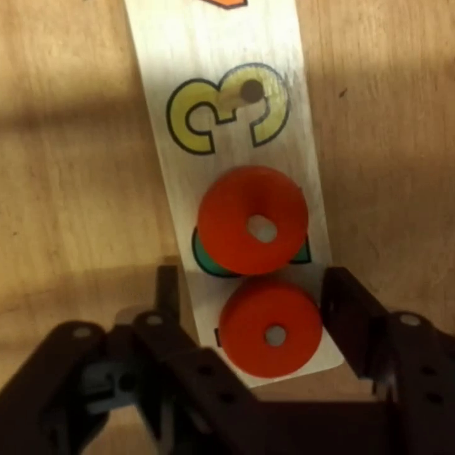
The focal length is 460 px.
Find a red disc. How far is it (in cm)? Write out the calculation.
Position in the image: (268, 356)
Edges: (234, 292), (305, 363)
Span in pixels = sqrt((305 - 234)**2 + (363 - 292)**2) = 100 px
True span ~ 3.5 cm
Depth = focal length * true span / span in pixels = 460 * 3.5 / 100 = 16.1 cm
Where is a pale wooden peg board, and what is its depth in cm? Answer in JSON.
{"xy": [217, 37], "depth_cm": 15.7}
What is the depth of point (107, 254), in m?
0.174
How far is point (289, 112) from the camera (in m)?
0.165
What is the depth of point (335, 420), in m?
0.090
